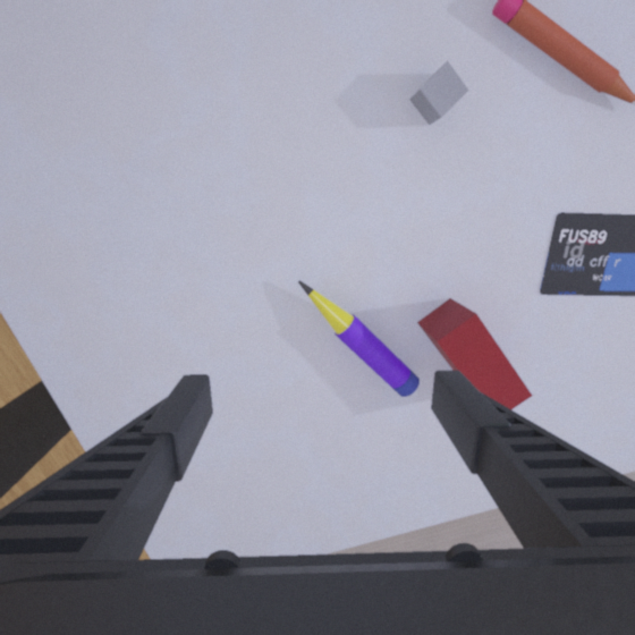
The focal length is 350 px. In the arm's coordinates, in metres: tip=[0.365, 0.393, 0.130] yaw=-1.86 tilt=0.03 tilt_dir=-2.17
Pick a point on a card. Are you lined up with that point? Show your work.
Card: pixel (591, 255)
Where the gripper would land: (311, 305)
Gap right in the picture: about 0.185 m
Gap up in the picture: about 0.030 m
Picture right, in the arm's axes = (cos(yaw), sin(yaw)) = (cos(-1.86), sin(-1.86)) = (-0.285, -0.958)
Picture up, in the arm's axes = (-sin(yaw), cos(yaw)) = (0.958, -0.285)
Move = gap right * picture right + gap up * picture up = 0.185 * (-0.285, -0.958) + 0.030 * (0.958, -0.285) = (-0.024, -0.186) m
Goal = tip + move = (0.365, 0.393) + (-0.024, -0.186) = (0.341, 0.207) m
Length of the move = sqrt((-0.024)^2 + (-0.186)^2) = 0.188 m
Lined up (within 0.02 m)? 0.188 >= 0.02, so no
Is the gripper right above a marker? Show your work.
Marker: pixel (365, 345)
Where the gripper would land: (311, 305)
Gap right in the picture: about 0.034 m
Gap up in the picture: about -0.022 m
Picture right, in the arm's axes = (cos(yaw), sin(yaw)) = (cos(-1.86), sin(-1.86)) = (-0.285, -0.958)
Picture up, in the arm's axes = (-sin(yaw), cos(yaw)) = (0.958, -0.285)
Move = gap right * picture right + gap up * picture up = 0.034 * (-0.285, -0.958) + (-0.022) * (0.958, -0.285) = (-0.031, -0.026) m
Goal = tip + move = (0.365, 0.393) + (-0.031, -0.026) = (0.334, 0.367) m
Length of the move = sqrt((-0.031)^2 + (-0.026)^2) = 0.040 m
Lined up (within 0.02 m)? 0.040 >= 0.02, so no
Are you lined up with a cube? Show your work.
Cube: pixel (439, 93)
Where the gripper would land: (311, 305)
Gap right in the picture: about 0.068 m
Gap up in the picture: about 0.118 m
Picture right, in the arm's axes = (cos(yaw), sin(yaw)) = (cos(-1.86), sin(-1.86)) = (-0.285, -0.958)
Picture up, in the arm's axes = (-sin(yaw), cos(yaw)) = (0.958, -0.285)
Move = gap right * picture right + gap up * picture up = 0.068 * (-0.285, -0.958) + 0.118 * (0.958, -0.285) = (0.094, -0.099) m
Goal = tip + move = (0.365, 0.393) + (0.094, -0.099) = (0.459, 0.294) m
Length of the move = sqrt(0.094^2 + (-0.099)^2) = 0.137 m
Lined up (within 0.02 m)? 0.137 >= 0.02, so no
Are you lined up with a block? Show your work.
Block: pixel (474, 353)
Where the gripper would land: (311, 305)
Gap right in the picture: about 0.095 m
Gap up in the picture: about -0.022 m
Picture right, in the arm's axes = (cos(yaw), sin(yaw)) = (cos(-1.86), sin(-1.86)) = (-0.285, -0.958)
Picture up, in the arm's axes = (-sin(yaw), cos(yaw)) = (0.958, -0.285)
Move = gap right * picture right + gap up * picture up = 0.095 * (-0.285, -0.958) + (-0.022) * (0.958, -0.285) = (-0.048, -0.085) m
Goal = tip + move = (0.365, 0.393) + (-0.048, -0.085) = (0.317, 0.308) m
Length of the move = sqrt((-0.048)^2 + (-0.085)^2) = 0.098 m
Lined up (within 0.02 m)? 0.098 >= 0.02, so no
